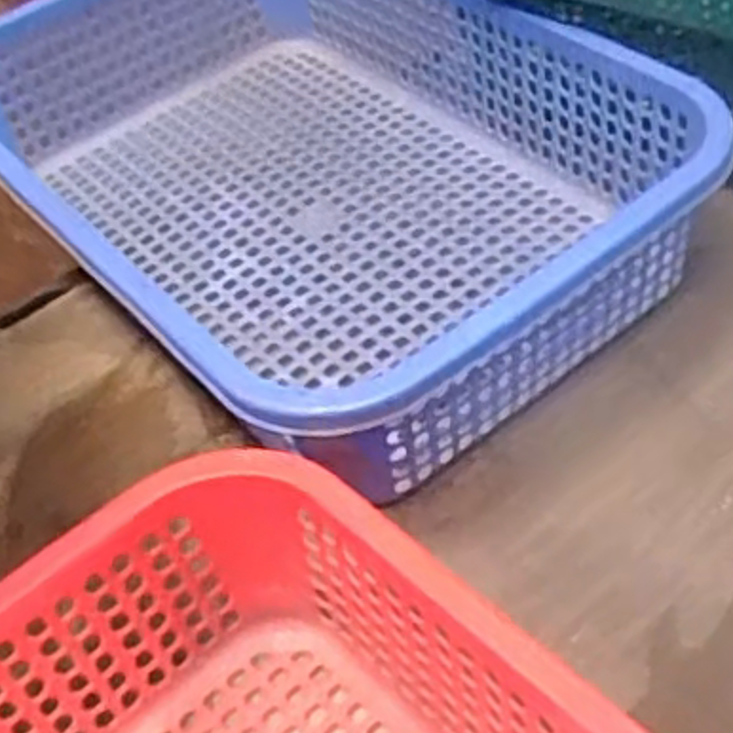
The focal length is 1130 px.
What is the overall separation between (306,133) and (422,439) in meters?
0.318

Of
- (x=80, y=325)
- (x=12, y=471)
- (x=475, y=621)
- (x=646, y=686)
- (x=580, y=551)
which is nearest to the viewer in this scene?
(x=475, y=621)

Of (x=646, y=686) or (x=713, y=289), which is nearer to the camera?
(x=646, y=686)

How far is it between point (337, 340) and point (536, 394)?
0.399 feet

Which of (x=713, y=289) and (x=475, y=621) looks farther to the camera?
(x=713, y=289)

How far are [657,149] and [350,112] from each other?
25.5 cm

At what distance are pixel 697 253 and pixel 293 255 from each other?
24.3 cm

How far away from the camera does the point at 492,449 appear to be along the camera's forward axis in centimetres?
57.7

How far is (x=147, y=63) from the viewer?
32.68 inches

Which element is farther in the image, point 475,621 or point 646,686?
point 646,686

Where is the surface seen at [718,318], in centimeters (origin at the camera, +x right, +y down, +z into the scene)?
(19.4, -2.7, 61.2)

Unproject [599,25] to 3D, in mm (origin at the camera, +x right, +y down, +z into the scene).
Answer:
(133, -195, 634)

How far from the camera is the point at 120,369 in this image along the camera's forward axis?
65.7 cm

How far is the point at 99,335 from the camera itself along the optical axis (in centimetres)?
67.9

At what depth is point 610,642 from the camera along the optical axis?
19.53 inches

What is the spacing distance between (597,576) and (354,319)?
0.703 ft

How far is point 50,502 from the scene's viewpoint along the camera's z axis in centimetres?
59.8

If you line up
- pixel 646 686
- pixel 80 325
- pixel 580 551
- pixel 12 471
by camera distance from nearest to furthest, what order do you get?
pixel 646 686 → pixel 580 551 → pixel 12 471 → pixel 80 325

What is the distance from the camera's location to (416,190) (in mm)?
725

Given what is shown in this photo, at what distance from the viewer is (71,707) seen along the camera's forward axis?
1.582 ft

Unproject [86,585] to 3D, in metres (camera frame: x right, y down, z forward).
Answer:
(-0.111, 0.087, 0.462)

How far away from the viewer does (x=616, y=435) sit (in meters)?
0.572

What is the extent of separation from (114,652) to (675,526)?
260 millimetres
